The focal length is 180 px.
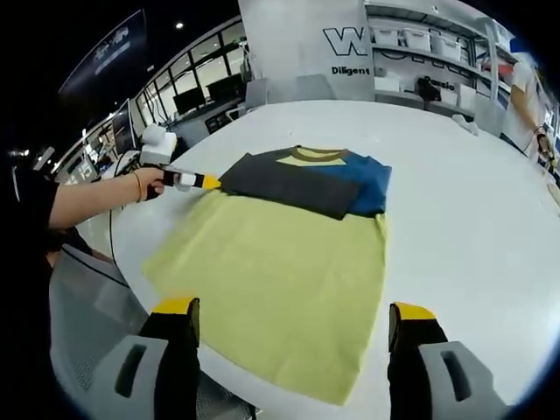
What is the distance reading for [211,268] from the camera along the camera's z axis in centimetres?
24.1

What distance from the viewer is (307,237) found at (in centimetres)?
25.1

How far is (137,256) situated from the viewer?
0.286 metres

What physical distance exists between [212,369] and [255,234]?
0.652 ft

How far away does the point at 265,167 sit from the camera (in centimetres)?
40.0

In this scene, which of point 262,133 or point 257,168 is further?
point 262,133

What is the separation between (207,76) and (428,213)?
448.2 cm

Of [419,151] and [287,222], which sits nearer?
[287,222]

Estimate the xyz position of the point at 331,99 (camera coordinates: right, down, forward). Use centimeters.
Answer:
(47.2, -140.2, 178.3)

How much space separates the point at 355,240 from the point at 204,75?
454.1 centimetres

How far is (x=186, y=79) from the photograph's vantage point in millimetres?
2909

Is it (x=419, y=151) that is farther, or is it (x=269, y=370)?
(x=419, y=151)

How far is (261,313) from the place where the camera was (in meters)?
0.187

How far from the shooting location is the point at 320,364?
0.137 metres

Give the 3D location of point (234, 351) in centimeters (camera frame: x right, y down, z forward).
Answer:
(-6.0, 14.3, 15.7)

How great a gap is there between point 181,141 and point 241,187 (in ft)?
7.890

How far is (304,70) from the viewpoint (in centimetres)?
191.9

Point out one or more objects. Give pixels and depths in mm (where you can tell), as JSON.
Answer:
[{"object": "white table", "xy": [490, 220]}, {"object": "dark grey panel", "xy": [289, 182], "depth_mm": 343}, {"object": "partly folded garment", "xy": [289, 262], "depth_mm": 228}, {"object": "white wall sign", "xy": [350, 44]}, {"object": "blue sleeve", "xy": [369, 184], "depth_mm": 292}]
